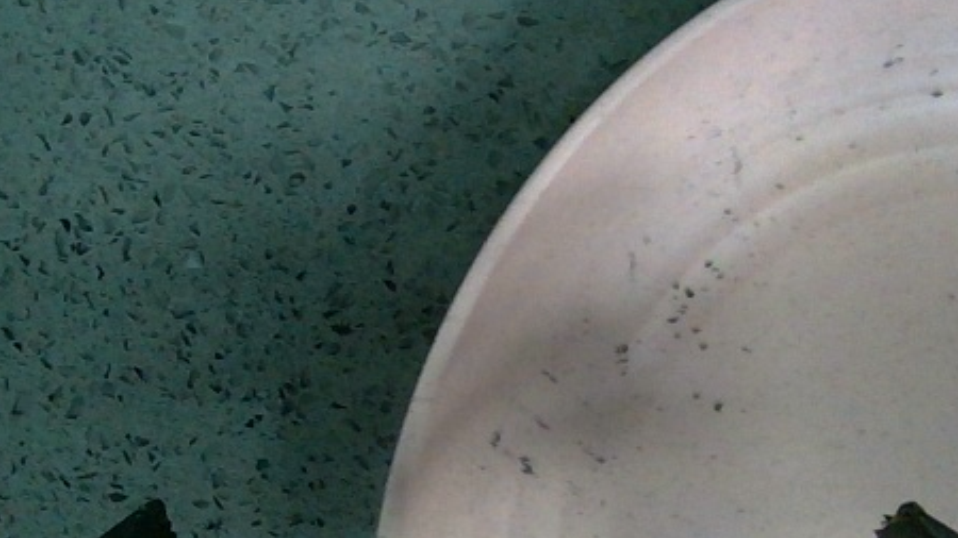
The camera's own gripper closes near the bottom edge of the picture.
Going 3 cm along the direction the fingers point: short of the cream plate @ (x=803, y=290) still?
yes

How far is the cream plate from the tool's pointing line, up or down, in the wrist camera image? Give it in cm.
0.6 cm up

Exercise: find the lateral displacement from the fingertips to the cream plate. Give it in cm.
5.3 cm to the right

